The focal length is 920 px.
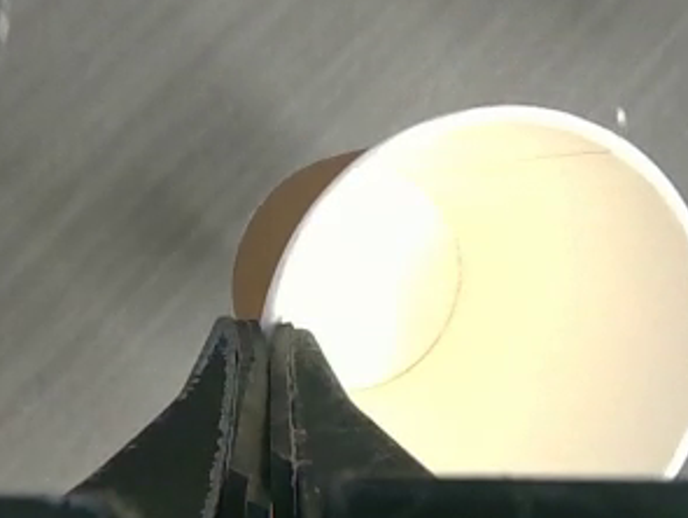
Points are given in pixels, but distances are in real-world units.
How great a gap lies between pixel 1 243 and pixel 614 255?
8.60 inches

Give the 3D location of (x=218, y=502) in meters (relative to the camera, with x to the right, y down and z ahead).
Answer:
(-0.011, 0.020, 0.077)

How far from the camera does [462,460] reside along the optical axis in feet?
0.651

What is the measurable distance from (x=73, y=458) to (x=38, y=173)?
104 millimetres

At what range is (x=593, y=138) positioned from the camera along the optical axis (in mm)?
160

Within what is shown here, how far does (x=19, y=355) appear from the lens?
0.322m

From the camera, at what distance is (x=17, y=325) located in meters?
0.321

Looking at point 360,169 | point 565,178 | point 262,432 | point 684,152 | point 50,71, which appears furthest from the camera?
point 684,152

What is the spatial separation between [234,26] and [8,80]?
0.271 ft

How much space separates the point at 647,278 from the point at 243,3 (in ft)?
0.662

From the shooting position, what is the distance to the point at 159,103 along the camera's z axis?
0.326m

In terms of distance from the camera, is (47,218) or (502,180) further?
(47,218)

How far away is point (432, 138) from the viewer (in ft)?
0.505

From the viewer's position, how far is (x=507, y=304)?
21.1 cm

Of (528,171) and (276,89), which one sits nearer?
(528,171)

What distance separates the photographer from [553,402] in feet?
0.641

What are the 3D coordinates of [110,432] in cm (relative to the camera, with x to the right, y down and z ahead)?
(-8.6, 6.4, 33.4)

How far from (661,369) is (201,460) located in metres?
0.117

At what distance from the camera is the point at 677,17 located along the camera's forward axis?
0.378 meters

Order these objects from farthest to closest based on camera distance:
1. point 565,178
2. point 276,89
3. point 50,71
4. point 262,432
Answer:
point 276,89
point 50,71
point 565,178
point 262,432

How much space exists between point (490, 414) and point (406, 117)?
17.3 cm

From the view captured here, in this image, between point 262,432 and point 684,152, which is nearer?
point 262,432

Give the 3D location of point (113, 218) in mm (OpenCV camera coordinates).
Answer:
(-83, -15, 325)
